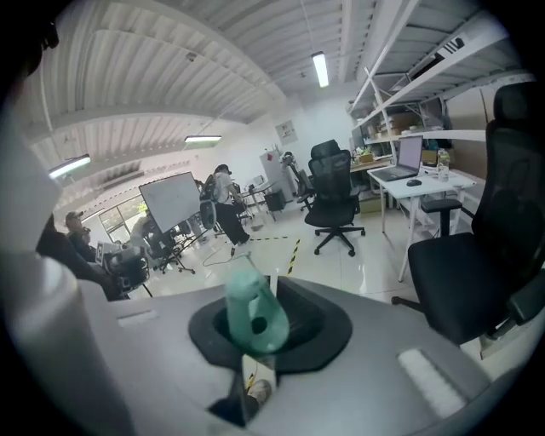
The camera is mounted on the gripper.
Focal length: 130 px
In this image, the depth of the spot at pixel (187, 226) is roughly 3.24 m.
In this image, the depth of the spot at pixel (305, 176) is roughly 2.25 m.
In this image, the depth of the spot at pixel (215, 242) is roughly 2.93 m.
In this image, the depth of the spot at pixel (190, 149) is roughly 3.73 m.
